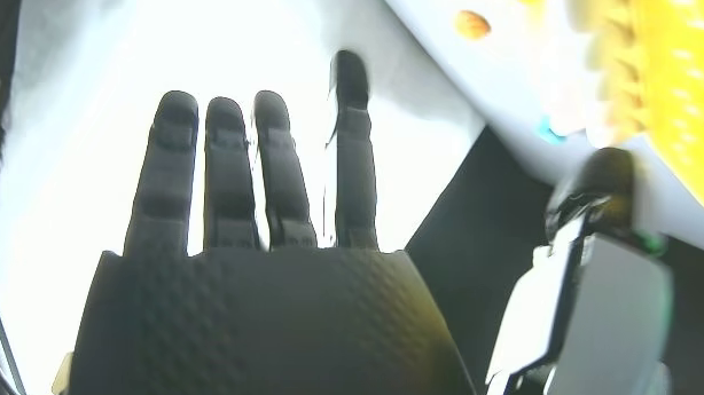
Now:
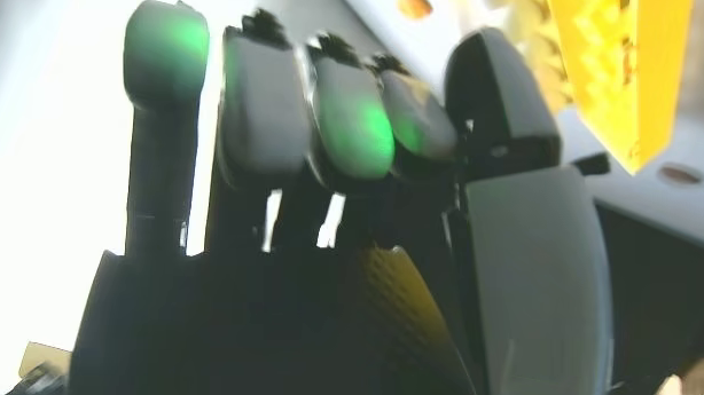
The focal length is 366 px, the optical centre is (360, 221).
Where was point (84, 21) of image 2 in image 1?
[144, 41]
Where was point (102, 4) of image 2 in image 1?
[162, 24]
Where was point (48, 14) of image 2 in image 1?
[113, 34]
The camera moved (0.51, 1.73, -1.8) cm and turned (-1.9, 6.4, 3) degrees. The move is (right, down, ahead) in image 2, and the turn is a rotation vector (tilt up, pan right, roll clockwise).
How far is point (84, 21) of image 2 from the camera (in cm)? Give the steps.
Same point in image 1: (144, 41)
Lens distortion: too large to triangulate
Estimated depth ≈ 39.7 cm
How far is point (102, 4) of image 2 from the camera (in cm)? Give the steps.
Same point in image 1: (162, 24)
Lens distortion: too large to triangulate
Estimated depth ≈ 39.7 cm
